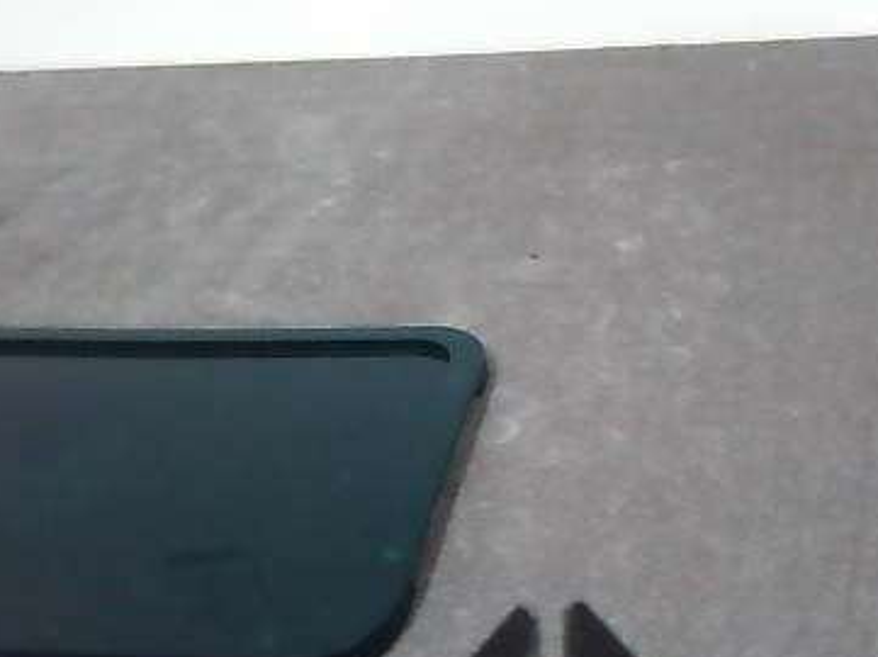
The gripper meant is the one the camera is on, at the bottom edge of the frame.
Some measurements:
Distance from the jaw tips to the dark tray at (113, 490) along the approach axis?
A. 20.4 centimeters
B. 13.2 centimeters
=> A.
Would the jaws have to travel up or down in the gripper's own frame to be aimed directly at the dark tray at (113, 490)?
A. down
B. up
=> A.
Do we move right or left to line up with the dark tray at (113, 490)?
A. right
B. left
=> B.
